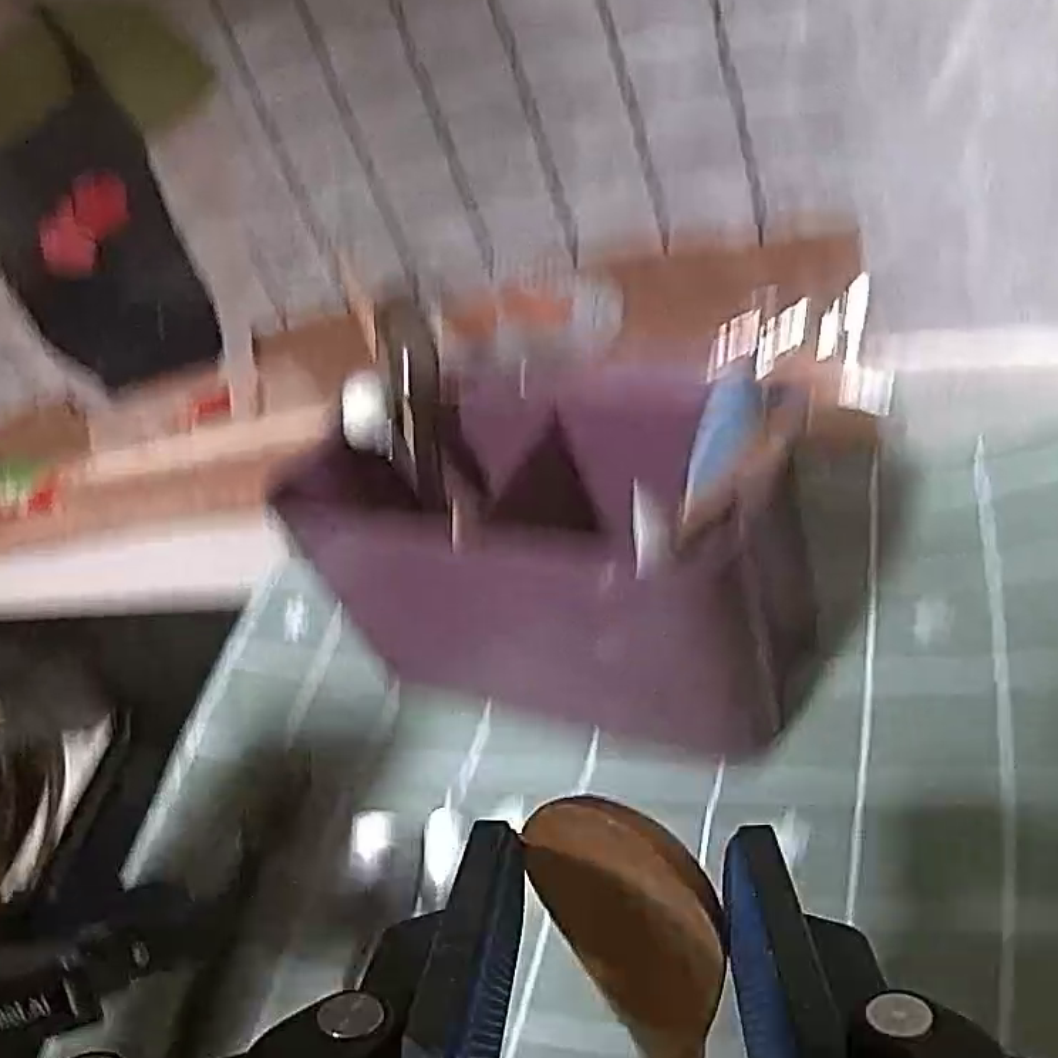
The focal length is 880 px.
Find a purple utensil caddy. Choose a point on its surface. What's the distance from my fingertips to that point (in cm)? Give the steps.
Where the fingertips would meet: at (629, 865), depth ≈ 12.9 cm
Purple utensil caddy: at (694, 654), depth ≈ 25.5 cm
Forward = object depth − fingertip depth = 25.5 − 12.9 = 12.6 cm
Right of the fingertips ≈ 2.0 cm
Down from the fingertips ≈ -2.7 cm
Distance = √(forward² + right² + down²) = √(12.6² + 2.0² + (-2.7)²) = 13.0 cm
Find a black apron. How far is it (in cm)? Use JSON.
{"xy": [132, 314], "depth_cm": 42.0}
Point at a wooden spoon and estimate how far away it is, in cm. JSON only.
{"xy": [630, 899], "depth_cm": 11.3}
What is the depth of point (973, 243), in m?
0.308
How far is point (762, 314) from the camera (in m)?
0.356
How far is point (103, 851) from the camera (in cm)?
35.1
